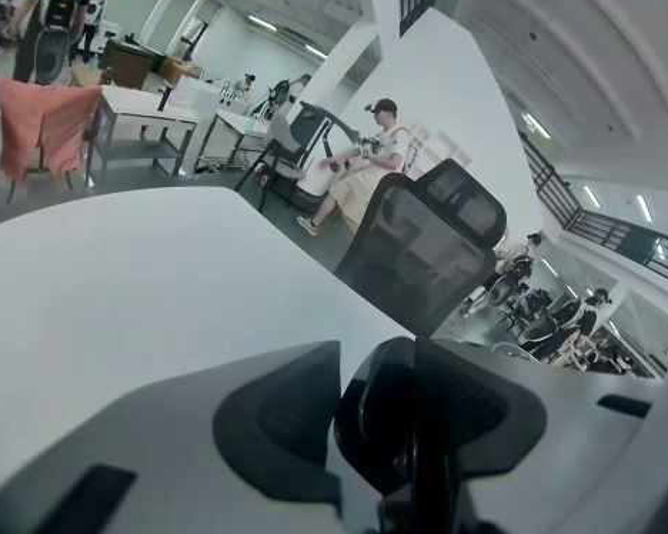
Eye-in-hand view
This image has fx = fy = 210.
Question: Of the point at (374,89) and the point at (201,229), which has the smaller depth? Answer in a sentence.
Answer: Of the point at (374,89) and the point at (201,229), the camera is closer to the point at (201,229).

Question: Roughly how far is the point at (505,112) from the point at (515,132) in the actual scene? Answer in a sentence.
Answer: Between the point at (505,112) and the point at (515,132), the distance is 0.37 m.

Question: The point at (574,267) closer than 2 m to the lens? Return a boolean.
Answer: false

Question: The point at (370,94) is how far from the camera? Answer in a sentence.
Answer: Relative to the camera, the point at (370,94) sits at a depth of 2.71 m.

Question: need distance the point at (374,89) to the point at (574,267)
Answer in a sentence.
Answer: The distance from the point at (374,89) to the point at (574,267) is 6.31 m.

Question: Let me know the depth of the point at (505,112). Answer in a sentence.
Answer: The point at (505,112) appears at a camera distance of 2.18 m.

